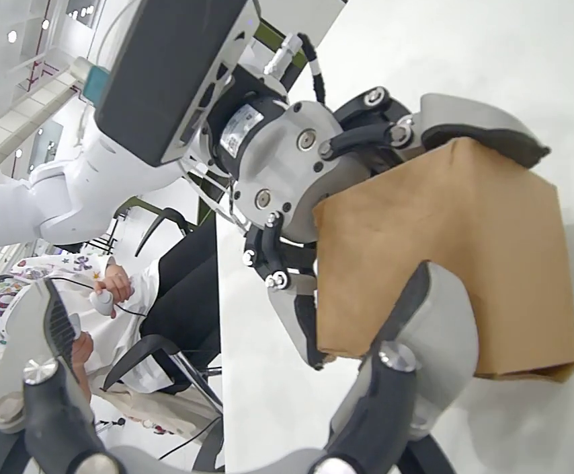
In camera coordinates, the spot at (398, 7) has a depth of 36 centimeters.
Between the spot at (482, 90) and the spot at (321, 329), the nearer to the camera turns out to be the spot at (321, 329).
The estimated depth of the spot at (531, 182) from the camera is 14 centimeters.
